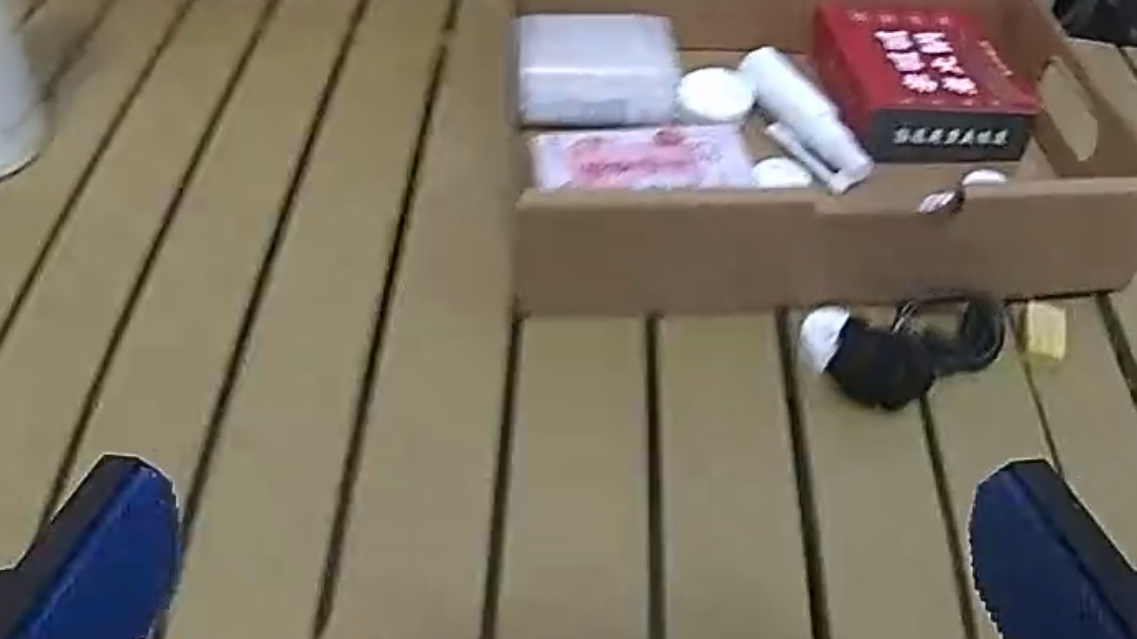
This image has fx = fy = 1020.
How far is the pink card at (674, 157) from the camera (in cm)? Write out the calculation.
True size ≈ 11.0 cm
Edges: (530, 160), (754, 156)
Size in the image = √((754 − 530)² + (160 − 156)²) = 224 px
Depth = focal length × true size ÷ size in the image = 1020 × 11.0 ÷ 224 = 50.1 cm
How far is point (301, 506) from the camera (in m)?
0.36
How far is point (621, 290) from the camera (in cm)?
42.6
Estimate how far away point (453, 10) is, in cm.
61.9
